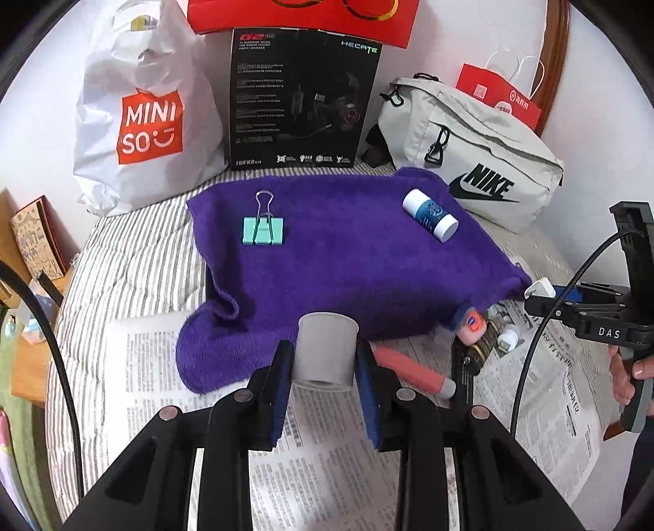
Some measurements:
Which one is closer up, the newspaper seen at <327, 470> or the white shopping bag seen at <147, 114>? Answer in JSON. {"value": "newspaper"}
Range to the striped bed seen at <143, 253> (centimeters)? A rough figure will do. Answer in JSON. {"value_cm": 23}
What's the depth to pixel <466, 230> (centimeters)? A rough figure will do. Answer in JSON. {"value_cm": 30}
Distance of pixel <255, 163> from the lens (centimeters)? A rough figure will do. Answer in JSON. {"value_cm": 35}
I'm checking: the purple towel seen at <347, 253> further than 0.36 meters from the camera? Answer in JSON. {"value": false}
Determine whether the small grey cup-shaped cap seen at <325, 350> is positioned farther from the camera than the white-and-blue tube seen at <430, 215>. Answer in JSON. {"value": false}
